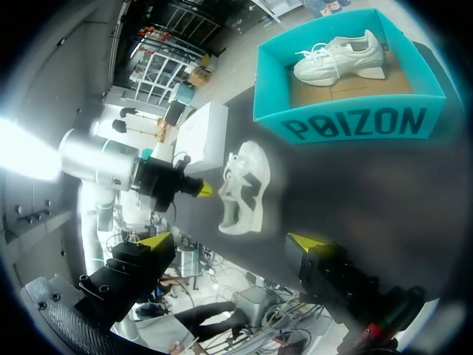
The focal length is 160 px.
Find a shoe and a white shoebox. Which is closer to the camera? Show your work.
Shoe: pixel (247, 173), depth ≈ 43.9 cm
White shoebox: pixel (202, 133), depth ≈ 62.9 cm
Compare the depths: 43.9 < 62.9
Closer: shoe
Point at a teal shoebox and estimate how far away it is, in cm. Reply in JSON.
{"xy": [311, 127], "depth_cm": 28.2}
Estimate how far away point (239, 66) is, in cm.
204.4
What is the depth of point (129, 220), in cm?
353.2
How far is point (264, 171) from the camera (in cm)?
44.8
